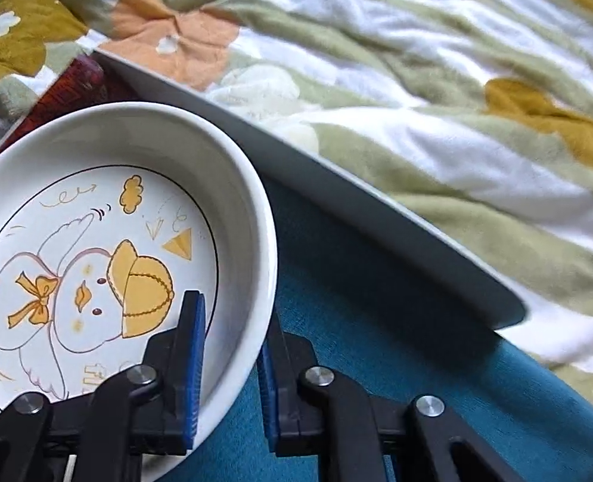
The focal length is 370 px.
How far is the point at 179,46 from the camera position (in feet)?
1.635

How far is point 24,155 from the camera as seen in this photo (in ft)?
0.457

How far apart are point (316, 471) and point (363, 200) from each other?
11.2 cm

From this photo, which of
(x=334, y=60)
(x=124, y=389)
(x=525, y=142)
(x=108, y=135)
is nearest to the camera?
(x=124, y=389)

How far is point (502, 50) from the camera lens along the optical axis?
0.432m

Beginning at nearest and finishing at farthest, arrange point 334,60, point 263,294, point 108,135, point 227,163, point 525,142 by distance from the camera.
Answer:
point 263,294 → point 227,163 → point 108,135 → point 525,142 → point 334,60

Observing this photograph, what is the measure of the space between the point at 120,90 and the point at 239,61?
0.324 m

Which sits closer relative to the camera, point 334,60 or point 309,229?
point 309,229

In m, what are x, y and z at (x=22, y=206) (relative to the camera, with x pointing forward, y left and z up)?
(0.145, 0.135, 0.015)

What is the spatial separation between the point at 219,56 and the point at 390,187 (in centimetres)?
32.3

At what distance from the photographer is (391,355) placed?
143 millimetres

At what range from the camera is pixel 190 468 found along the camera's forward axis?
5.16 inches

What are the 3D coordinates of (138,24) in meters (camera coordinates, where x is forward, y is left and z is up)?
(0.510, 0.261, 0.376)

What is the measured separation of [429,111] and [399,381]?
1.104 ft

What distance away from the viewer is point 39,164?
0.145m

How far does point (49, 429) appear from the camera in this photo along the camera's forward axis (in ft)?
0.183

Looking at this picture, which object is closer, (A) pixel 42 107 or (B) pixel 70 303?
(B) pixel 70 303

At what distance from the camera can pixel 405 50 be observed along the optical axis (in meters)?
0.437

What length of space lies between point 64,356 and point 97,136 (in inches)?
4.03

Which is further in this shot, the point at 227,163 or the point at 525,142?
the point at 525,142

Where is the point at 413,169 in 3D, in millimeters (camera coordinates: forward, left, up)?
(351, -120, 69)

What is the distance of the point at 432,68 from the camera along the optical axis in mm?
425

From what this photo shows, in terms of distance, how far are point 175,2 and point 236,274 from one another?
61.6 cm
